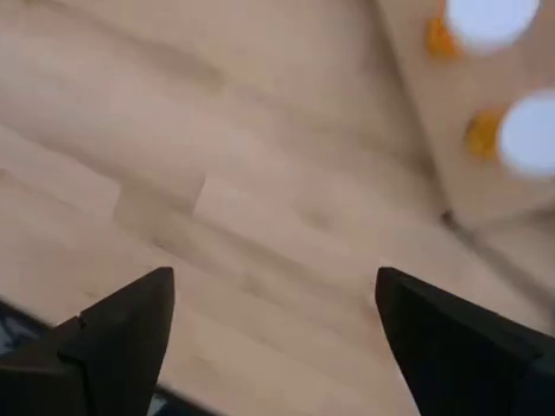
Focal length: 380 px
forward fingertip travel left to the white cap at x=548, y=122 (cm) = 12.0
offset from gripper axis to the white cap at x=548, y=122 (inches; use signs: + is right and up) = +6.2, +1.2
